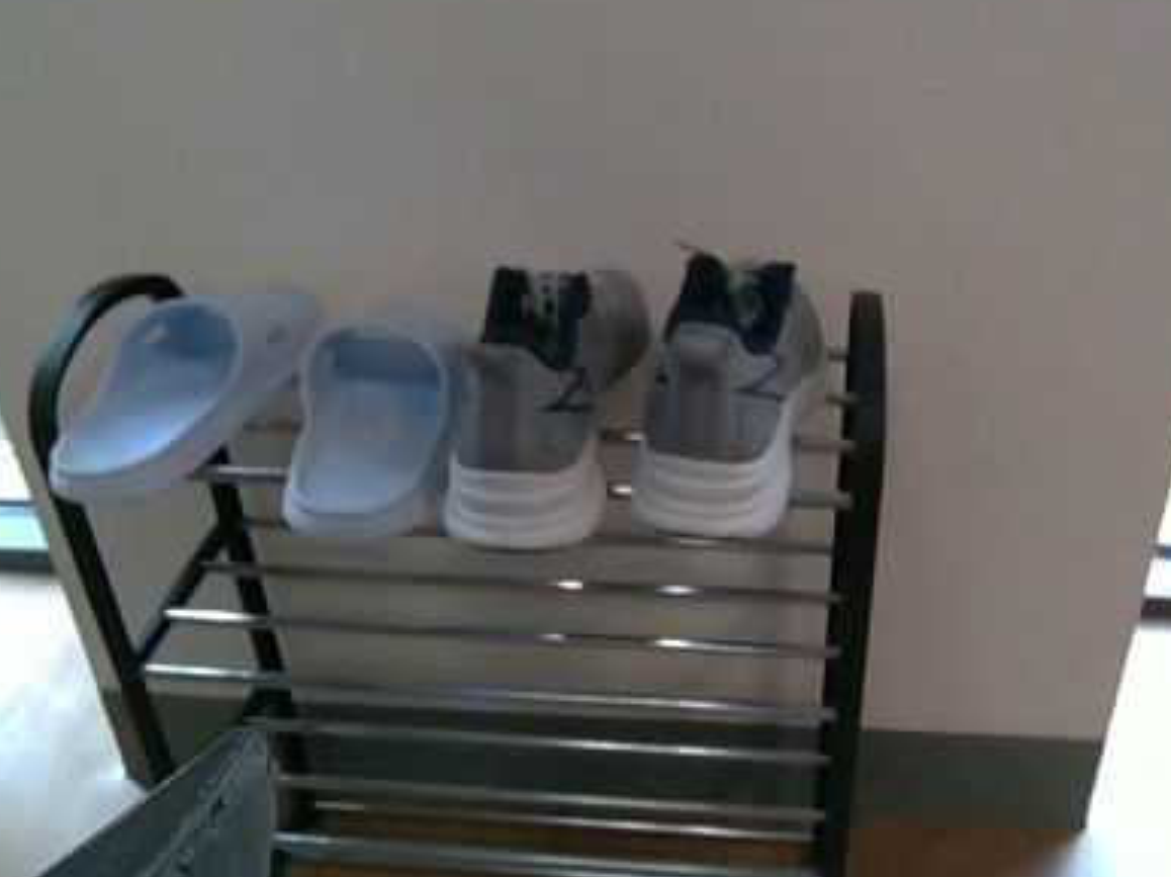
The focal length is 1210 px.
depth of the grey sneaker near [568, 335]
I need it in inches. Approximately 24.9in
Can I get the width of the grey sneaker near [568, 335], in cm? Approximately 6.9cm
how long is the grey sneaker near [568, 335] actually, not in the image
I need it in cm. Approximately 15.6cm
